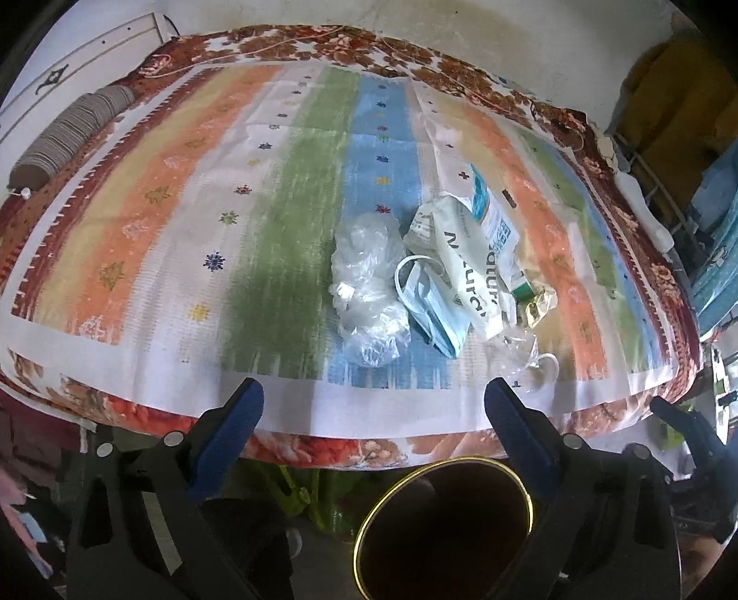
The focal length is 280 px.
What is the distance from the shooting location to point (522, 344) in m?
0.309

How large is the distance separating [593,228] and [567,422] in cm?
51.5

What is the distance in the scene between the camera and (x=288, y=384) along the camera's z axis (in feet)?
0.755

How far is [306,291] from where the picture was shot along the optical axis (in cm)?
27.7

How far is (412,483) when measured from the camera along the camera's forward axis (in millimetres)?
284

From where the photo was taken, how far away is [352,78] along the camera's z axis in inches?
22.43

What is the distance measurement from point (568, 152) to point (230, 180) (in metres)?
1.122

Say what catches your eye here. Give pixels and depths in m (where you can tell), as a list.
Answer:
- crumpled clear plastic bag (367, 281)
- striped mat (161, 240): 0.258 m
- blue face mask (431, 313): 0.248 m
- grey bolster (68, 138)

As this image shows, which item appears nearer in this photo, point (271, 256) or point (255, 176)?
point (271, 256)

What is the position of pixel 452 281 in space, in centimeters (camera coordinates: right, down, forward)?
(6.7, -2.0, 23.4)

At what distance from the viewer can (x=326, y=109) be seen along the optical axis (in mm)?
462

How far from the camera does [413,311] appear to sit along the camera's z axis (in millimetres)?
244

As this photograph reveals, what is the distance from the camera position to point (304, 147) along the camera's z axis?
1.271 ft

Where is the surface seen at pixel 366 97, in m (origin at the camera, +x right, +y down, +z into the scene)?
(-0.016, -0.478, 0.524)

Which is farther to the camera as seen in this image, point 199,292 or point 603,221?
point 603,221

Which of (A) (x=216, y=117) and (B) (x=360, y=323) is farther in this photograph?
(A) (x=216, y=117)

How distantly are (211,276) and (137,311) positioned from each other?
0.092 meters

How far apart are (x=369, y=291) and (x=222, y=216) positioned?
21.2cm
